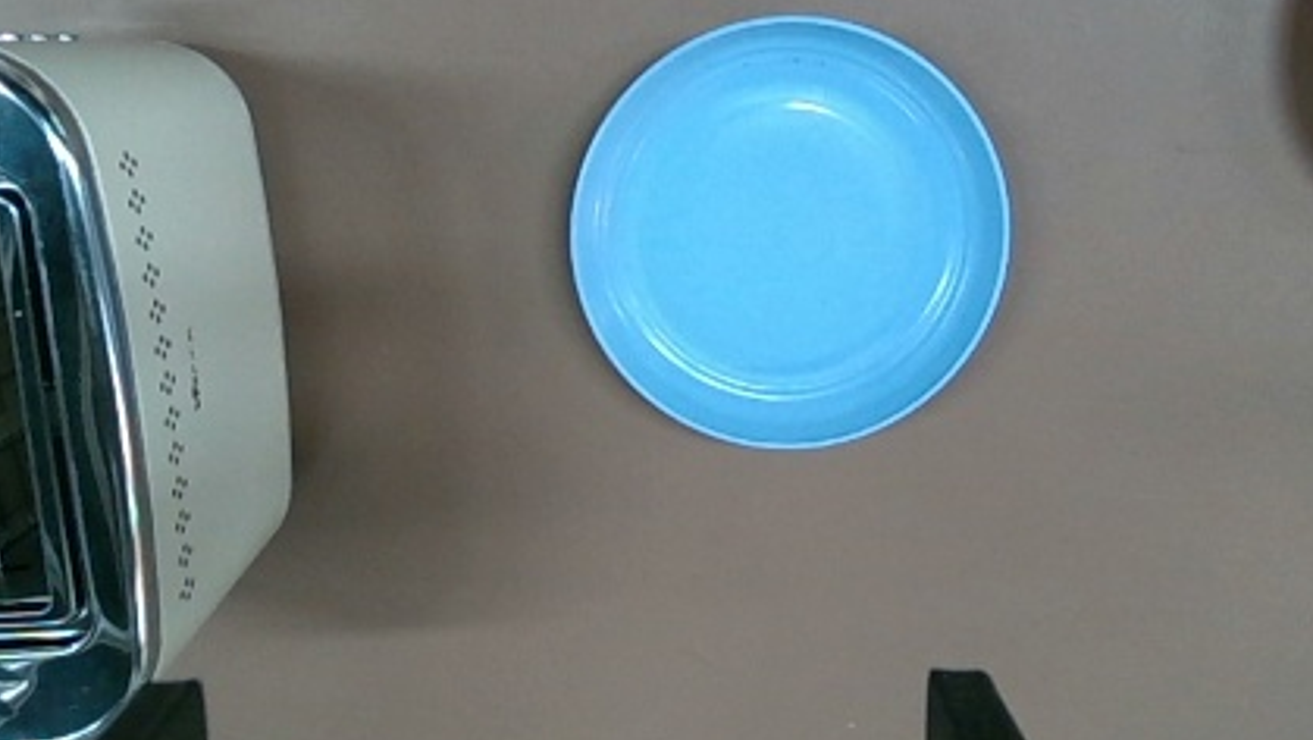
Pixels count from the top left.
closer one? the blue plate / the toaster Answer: The toaster
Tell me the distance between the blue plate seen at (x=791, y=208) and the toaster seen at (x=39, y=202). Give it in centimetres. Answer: Roughly 31.5 centimeters
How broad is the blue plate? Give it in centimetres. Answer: Roughly 20.0 centimeters
